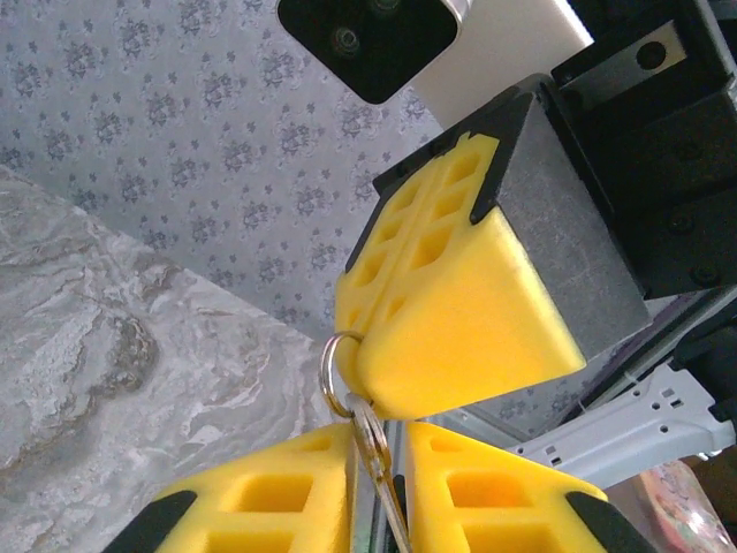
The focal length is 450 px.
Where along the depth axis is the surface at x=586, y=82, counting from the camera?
10.3cm, roughly.
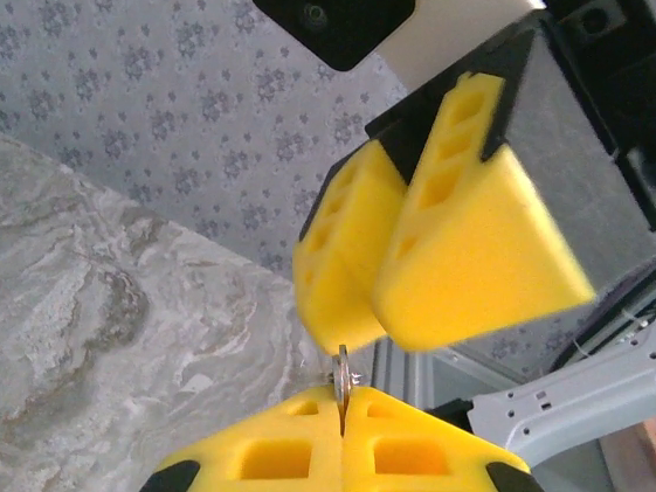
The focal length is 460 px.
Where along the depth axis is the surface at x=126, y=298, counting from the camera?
51.9cm, roughly.
